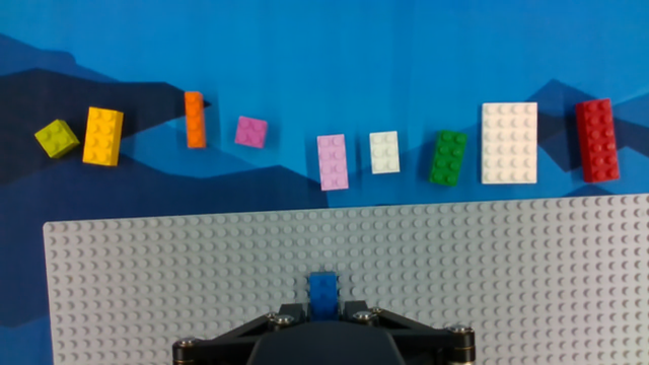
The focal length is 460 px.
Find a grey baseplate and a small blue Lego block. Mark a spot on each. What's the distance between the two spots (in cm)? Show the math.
Grey baseplate: at (507, 274), depth ≈ 28.4 cm
Small blue Lego block: at (325, 292), depth ≈ 27.1 cm
Gap across the image ≈ 11.3 cm
Depth gap = 28.4 - 27.1 = 1.3 cm
Straight-line distance = √(gap across the image² + depth gap²) = √(11.3² + 1.3²) = 11.4 cm
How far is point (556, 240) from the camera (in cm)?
28.3
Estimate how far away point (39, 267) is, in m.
0.283
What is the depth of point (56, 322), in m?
0.282
